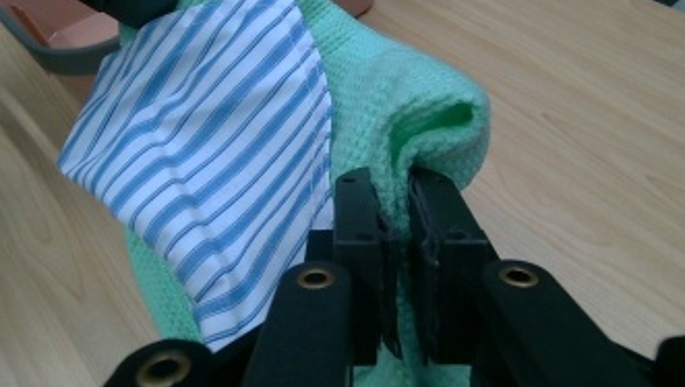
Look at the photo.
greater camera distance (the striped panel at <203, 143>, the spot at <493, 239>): The spot at <493, 239>
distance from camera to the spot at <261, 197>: 12.3 cm
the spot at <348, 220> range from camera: 8.2 cm
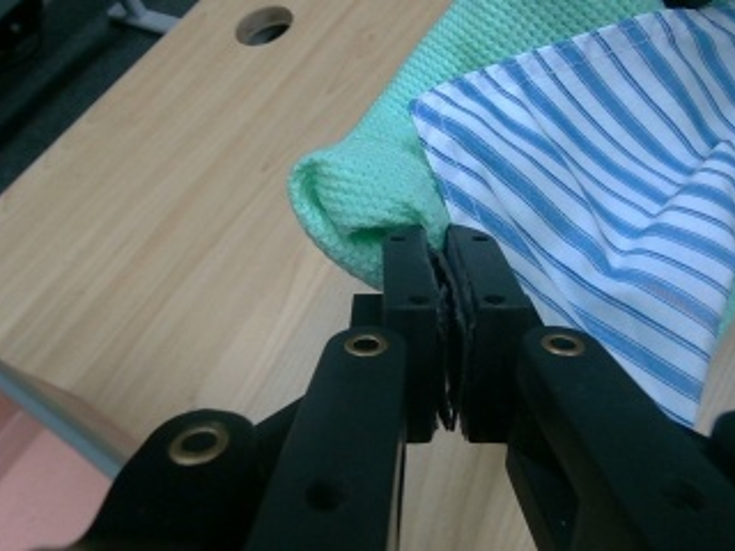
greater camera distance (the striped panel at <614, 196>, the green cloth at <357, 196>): The striped panel
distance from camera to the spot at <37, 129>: 155.4 cm
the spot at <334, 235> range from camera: 11.1 cm
